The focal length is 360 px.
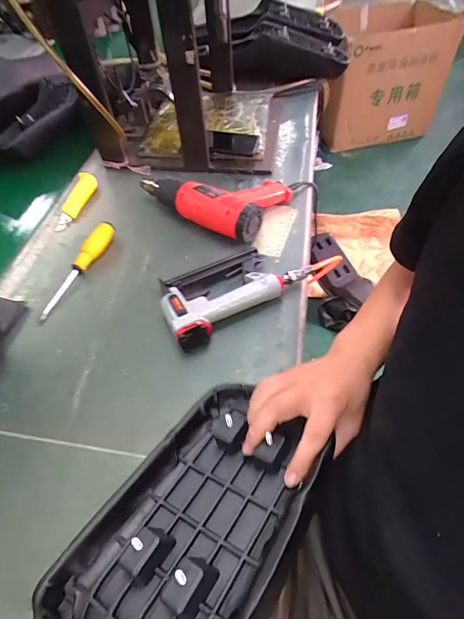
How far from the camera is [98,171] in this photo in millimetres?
824

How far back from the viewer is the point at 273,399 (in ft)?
1.221

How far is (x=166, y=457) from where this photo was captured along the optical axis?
0.386 meters

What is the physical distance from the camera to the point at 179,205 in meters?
0.673

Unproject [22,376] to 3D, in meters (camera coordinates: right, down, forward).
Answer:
(-0.306, 0.098, 0.532)

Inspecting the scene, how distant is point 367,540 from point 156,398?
294 mm

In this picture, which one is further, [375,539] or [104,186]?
[104,186]

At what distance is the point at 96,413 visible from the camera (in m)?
0.489

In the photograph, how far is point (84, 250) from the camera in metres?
0.653

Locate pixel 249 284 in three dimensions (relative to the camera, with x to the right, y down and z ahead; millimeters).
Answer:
(27, -39, 570)

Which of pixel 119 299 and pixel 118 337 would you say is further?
pixel 119 299

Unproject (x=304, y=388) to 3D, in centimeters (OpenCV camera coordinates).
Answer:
(7.5, 8.2, 37.7)

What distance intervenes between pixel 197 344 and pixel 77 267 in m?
0.279

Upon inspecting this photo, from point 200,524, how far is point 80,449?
8.32 inches

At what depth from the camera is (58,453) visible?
464 millimetres

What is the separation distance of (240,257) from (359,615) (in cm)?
49.8

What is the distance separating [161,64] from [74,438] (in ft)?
3.037

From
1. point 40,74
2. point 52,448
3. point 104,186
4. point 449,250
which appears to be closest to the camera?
point 449,250

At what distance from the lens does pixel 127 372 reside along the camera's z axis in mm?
527

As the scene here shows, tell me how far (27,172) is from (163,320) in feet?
2.158

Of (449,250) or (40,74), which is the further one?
(40,74)

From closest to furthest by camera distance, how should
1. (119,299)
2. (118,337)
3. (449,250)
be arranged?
1. (449,250)
2. (118,337)
3. (119,299)

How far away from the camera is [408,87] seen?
1850mm
